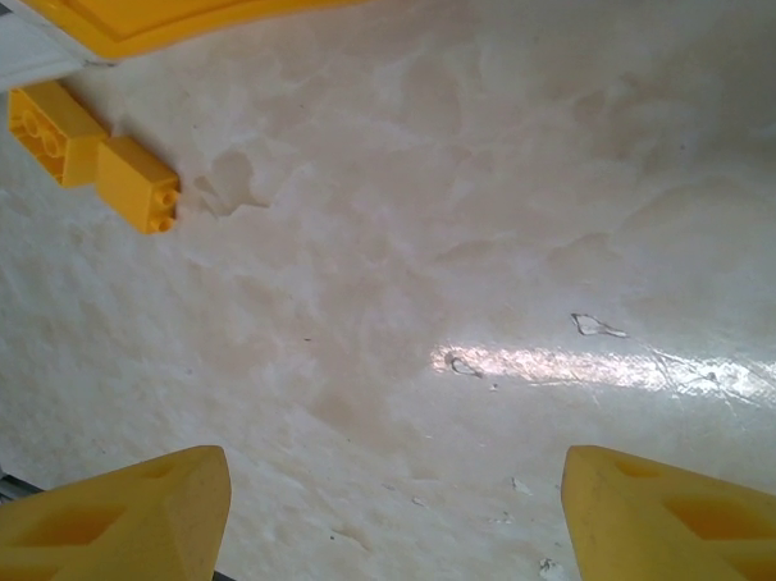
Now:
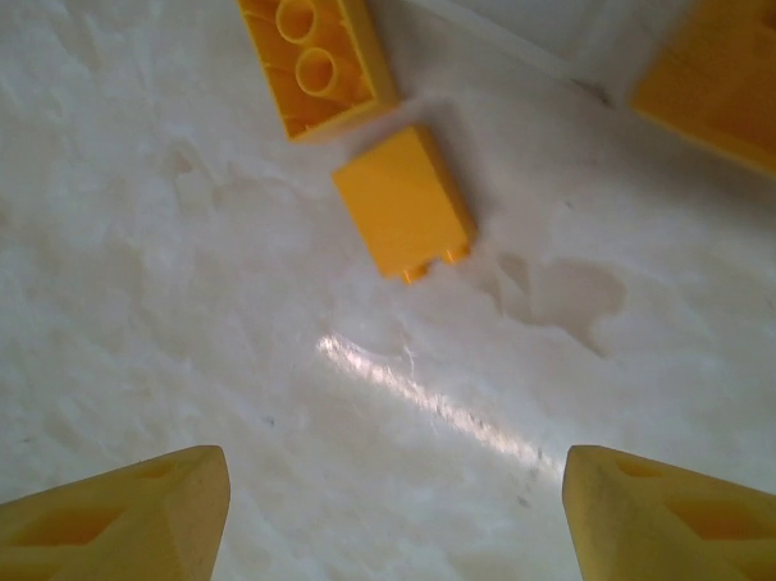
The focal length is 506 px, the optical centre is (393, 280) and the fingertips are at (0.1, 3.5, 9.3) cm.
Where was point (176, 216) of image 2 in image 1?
[92, 271]
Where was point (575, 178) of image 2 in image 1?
[188, 108]
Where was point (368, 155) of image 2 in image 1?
[99, 170]
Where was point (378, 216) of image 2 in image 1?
[120, 200]
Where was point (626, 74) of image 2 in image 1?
[80, 47]
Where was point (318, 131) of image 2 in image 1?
[66, 173]
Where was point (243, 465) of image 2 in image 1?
[199, 412]
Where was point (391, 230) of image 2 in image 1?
[128, 204]
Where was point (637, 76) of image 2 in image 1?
[82, 44]
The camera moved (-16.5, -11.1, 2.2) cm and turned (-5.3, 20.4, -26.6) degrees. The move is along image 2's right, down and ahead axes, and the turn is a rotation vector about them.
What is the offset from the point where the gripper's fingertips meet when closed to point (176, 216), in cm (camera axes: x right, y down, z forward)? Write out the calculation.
Match in image 1: (92, 271)
Lens distortion: small
With the camera's turn undone = (92, 271) rotated by (5.3, -20.4, 26.6) degrees = (-169, -24)
Disparity in x = -169 - 176 = -345 px
Pixels from centre = -169 - 393 = -562 px
Depth = (focal length · move right - pixels from centre · move ahead) / disparity = (506 · (-16.5) - (-562) · 2.2) / (-345) = (-8349 - (-1236.4)) / (-345) = -7112.6 / (-345) = 20.6 cm
Right of the camera = (x - centre x) · depth / focal length = (176 - 393) · 20.6 / 506 = -8.8 cm
Down from the camera = (y - centre y) · depth / focal length = (216 - 280) · 20.6 / 506 = -2.6 cm
From the fingertips = (right, down, depth) - fingertips = (-8.8, -2.6, 20.6) - (0.1, 3.5, 9.3) = (-8.9, -6.1, 11.3) cm
If I closed now, would that point be between the fingertips? no
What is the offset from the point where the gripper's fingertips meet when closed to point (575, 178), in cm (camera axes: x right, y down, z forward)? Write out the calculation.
Match in image 1: (188, 108)
Lens distortion: small
With the camera's turn undone = (188, 108) rotated by (5.3, -20.4, 26.6) degrees = (73, -132)
Disparity in x = 73 - 575 = -502 px
Pixels from centre = 73 - 393 = -320 px
Depth = (focal length · move right - pixels from centre · move ahead) / disparity = (506 · (-16.5) - (-320) · 2.2) / (-502) = (-8349 - (-704)) / (-502) = -7645 / (-502) = 15.2 cm
Right of the camera = (x - centre x) · depth / focal length = (575 - 393) · 15.2 / 506 = 5.5 cm
Down from the camera = (y - centre y) · depth / focal length = (178 - 280) · 15.2 / 506 = -3.1 cm
From the fingertips = (right, down, depth) - fingertips = (5.5, -3.1, 15.2) - (0.1, 3.5, 9.3) = (5.4, -6.6, 5.9) cm
If I closed now, would that point be between the fingertips? no
